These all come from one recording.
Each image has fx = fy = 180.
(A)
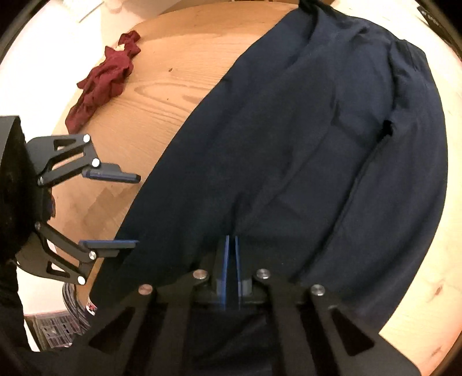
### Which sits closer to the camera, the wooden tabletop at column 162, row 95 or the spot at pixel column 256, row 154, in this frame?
The spot at pixel column 256, row 154.

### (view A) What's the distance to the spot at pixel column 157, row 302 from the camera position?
6.7 cm.

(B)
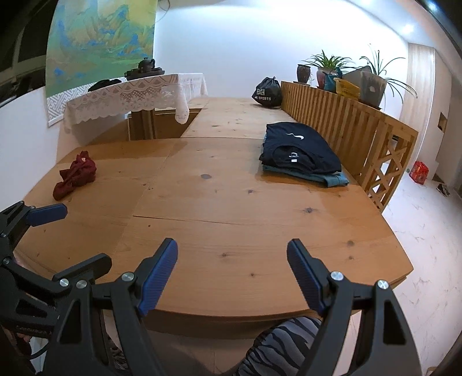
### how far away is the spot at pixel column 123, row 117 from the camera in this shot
119.8 cm.

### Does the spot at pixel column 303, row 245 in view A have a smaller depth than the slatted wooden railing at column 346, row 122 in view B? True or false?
True.

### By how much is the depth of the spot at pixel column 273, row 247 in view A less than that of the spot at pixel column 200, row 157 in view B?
49.1 cm.

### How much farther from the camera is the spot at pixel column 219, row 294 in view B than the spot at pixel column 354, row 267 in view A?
14.6 cm.

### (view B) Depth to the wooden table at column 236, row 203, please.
43.8 cm.

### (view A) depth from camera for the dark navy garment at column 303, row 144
13.3 cm.

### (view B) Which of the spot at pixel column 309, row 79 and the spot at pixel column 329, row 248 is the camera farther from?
The spot at pixel column 309, row 79.

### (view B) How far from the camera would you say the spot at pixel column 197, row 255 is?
31.9 cm.

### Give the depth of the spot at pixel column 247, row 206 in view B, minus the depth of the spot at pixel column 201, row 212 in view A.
28.7 cm.

